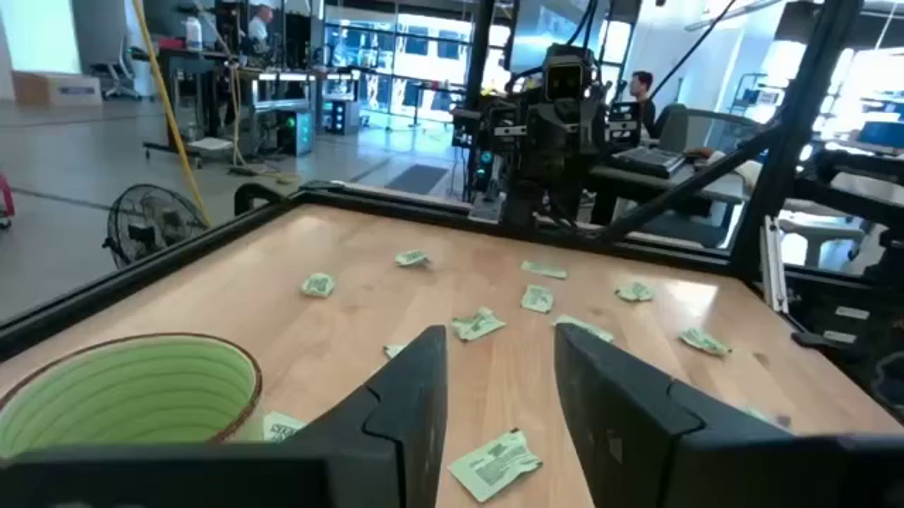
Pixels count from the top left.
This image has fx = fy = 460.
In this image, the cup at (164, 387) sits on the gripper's left.
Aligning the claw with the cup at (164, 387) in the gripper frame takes 14.8 centimeters left and 7.5 centimeters down.
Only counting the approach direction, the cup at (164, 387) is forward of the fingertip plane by 8.4 centimeters.
